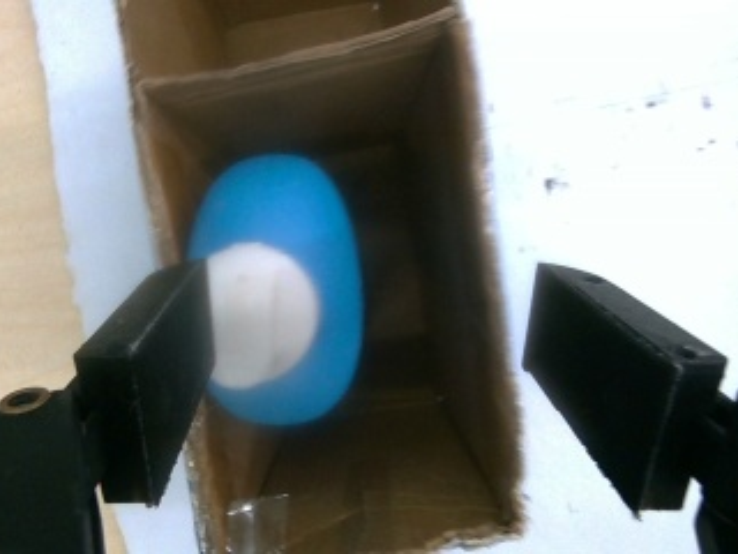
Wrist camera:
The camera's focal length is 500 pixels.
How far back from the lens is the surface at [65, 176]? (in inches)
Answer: 12.2
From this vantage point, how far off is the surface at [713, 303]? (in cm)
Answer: 31.7
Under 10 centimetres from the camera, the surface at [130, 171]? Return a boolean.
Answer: false
